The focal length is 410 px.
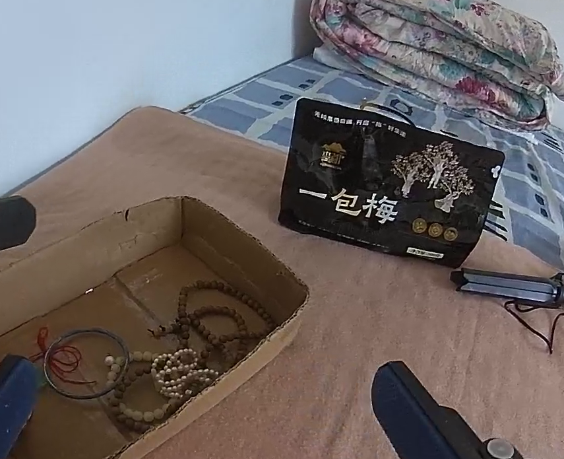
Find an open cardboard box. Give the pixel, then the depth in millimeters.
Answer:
(137,450), 212 millimeters

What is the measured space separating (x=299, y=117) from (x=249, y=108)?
0.384 metres

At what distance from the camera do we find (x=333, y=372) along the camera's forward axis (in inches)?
13.00

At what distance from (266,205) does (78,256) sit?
0.795 feet

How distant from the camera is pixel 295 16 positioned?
104.0cm

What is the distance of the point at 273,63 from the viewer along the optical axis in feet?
3.376

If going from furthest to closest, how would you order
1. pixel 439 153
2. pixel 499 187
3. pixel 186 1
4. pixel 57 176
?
pixel 499 187, pixel 186 1, pixel 57 176, pixel 439 153

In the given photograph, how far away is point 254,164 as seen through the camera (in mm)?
558

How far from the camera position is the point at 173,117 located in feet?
2.001

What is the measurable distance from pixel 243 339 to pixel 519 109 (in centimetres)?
101.9

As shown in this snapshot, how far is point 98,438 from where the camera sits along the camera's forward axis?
0.780 ft

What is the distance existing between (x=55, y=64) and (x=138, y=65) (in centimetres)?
16.7

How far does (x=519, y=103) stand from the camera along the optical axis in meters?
0.939

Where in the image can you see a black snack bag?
(387, 191)

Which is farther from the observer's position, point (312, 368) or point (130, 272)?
point (130, 272)

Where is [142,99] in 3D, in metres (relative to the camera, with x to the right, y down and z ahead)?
(-0.226, -0.219, 0.622)

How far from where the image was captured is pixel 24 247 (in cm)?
36.4

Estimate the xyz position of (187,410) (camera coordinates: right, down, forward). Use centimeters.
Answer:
(-5.5, 11.2, 22.9)

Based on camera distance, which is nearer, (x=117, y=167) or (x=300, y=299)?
(x=300, y=299)
